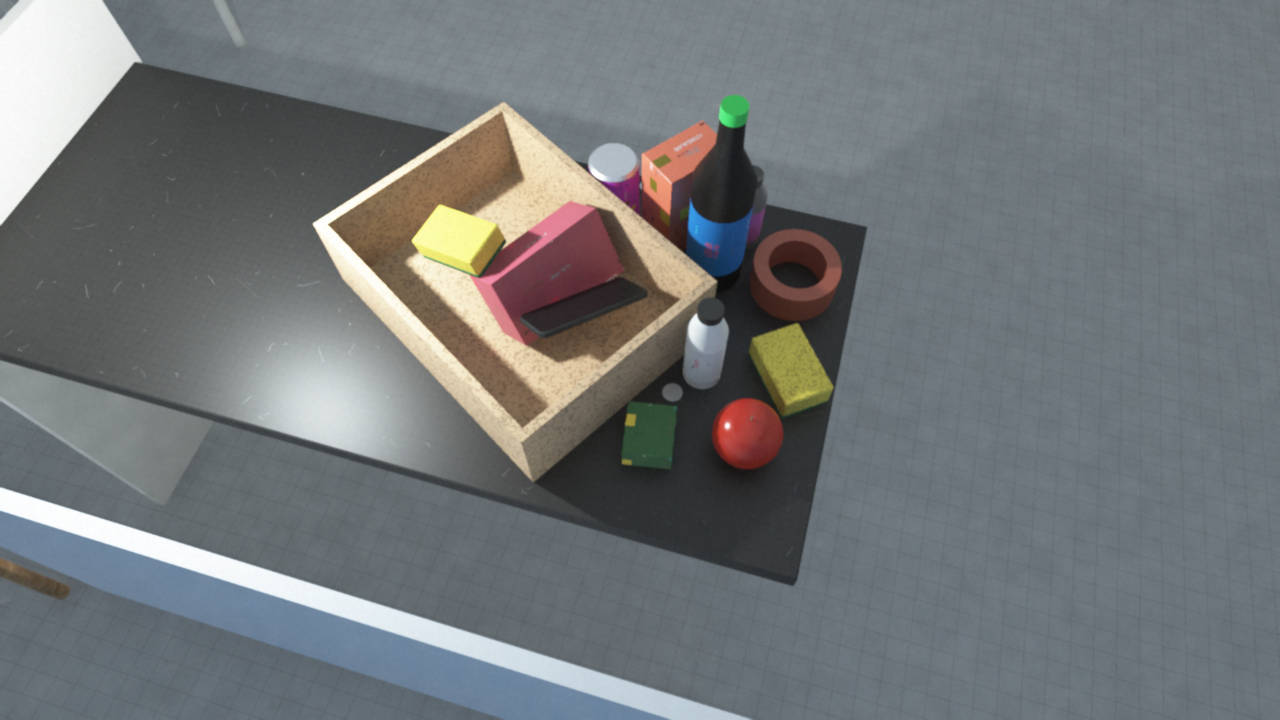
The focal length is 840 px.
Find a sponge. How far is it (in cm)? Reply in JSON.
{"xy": [460, 241], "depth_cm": 100.4}
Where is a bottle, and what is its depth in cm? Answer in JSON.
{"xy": [723, 199], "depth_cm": 96.0}
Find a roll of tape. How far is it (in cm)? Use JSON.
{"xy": [803, 254], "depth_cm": 113.1}
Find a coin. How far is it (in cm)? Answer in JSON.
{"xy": [672, 392], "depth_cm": 105.2}
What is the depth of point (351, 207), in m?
1.042
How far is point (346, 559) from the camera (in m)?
1.628
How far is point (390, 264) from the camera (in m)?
1.143
